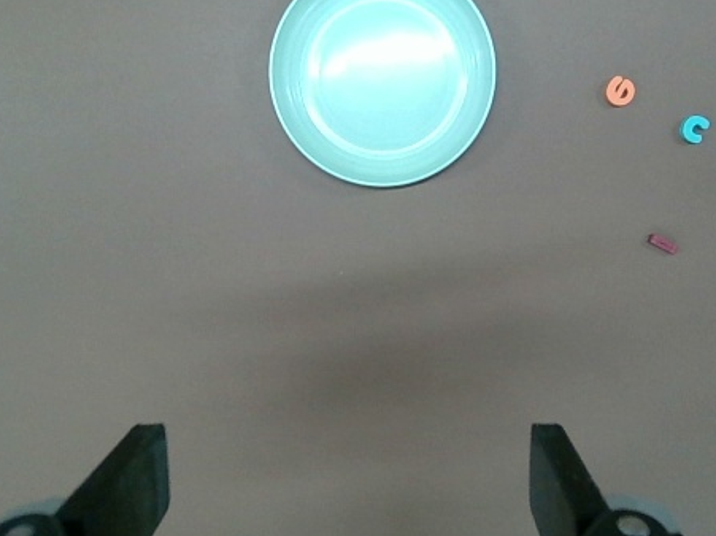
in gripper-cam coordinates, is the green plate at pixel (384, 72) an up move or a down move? up
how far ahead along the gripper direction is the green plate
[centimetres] 40.2
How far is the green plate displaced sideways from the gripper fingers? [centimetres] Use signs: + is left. -0.6
